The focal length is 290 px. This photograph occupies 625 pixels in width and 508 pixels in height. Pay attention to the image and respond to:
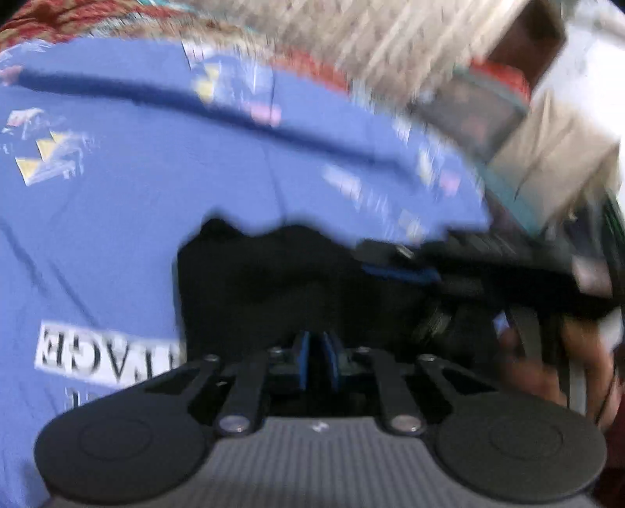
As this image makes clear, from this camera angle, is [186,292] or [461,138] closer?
[186,292]

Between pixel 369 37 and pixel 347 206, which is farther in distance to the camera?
pixel 369 37

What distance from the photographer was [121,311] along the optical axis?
6.83 inches

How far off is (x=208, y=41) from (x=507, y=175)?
1.01 m

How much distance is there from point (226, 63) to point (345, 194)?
390 millimetres

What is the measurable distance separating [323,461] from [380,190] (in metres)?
0.60

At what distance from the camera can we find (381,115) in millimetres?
724

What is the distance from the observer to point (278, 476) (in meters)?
0.04

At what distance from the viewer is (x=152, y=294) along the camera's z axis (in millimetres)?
198

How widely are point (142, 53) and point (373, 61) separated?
117.4 centimetres

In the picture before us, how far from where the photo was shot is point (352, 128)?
62.6 centimetres

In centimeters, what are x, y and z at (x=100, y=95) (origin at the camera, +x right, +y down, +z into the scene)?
(-40.4, -31.5, 34.8)

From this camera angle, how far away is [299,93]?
562 millimetres

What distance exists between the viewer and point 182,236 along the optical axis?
255 mm

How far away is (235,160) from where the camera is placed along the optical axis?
40.9cm

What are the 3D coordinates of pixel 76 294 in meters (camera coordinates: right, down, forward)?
(-0.178, 0.020, 0.157)

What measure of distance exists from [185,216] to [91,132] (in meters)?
0.22

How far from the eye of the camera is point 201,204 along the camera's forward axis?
0.30m

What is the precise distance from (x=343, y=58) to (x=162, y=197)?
1317mm

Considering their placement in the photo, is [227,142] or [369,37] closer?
[227,142]

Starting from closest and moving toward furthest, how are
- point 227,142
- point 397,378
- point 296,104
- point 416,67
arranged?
point 397,378 → point 227,142 → point 296,104 → point 416,67

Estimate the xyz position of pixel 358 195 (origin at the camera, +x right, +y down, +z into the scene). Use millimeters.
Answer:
(70, -131, 521)

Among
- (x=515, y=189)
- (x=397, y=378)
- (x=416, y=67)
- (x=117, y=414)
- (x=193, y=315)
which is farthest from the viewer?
(x=416, y=67)
